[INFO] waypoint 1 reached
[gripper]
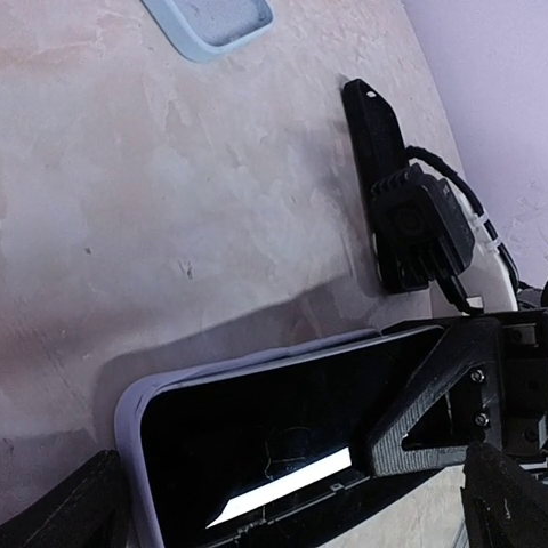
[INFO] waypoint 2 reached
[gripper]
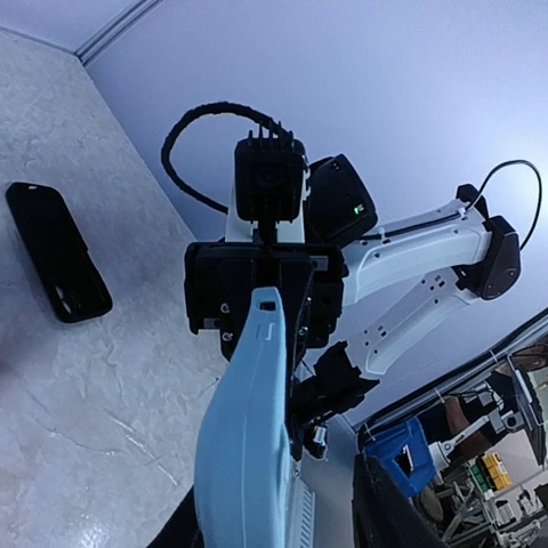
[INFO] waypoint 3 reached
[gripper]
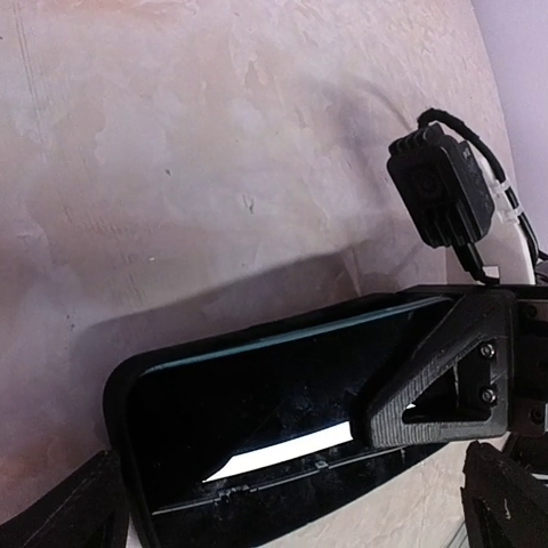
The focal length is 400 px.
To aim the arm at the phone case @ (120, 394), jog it 4.5 cm left and 1.7 cm up.
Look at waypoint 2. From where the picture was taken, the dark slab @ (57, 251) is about 34.2 cm away.
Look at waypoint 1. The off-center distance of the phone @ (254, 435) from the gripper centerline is 1.2 cm left.
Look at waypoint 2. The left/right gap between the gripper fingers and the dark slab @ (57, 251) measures 22.0 cm left.
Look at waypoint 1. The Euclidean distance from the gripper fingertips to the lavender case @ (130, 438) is 4.3 cm.
